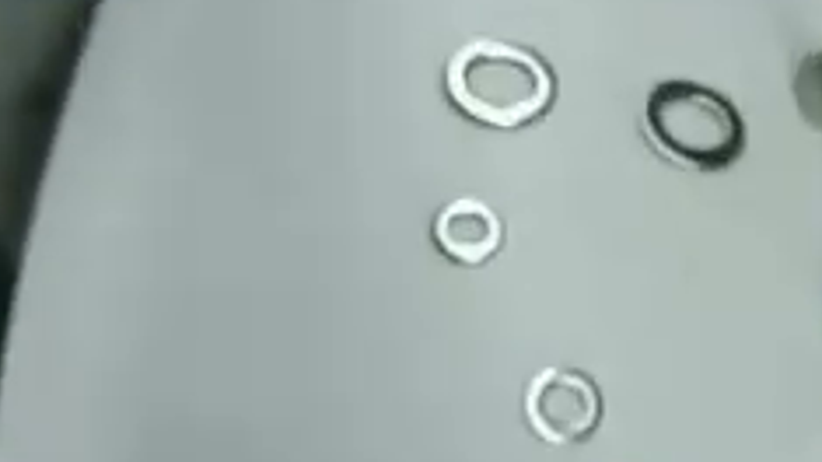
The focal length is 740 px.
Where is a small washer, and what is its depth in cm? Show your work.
Pixel: (470, 54)
Edge pixels: (450, 68), (550, 101)
Size in pixels = √((550 - 450)² + (101 - 68)²) = 105 px
Real size ≈ 3.3 cm
Distance = focal length × real size / size in pixels = 740 × 3.3 / 105 = 23.3 cm
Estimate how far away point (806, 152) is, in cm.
22.0
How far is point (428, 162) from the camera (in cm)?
21.1
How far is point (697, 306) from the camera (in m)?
0.190
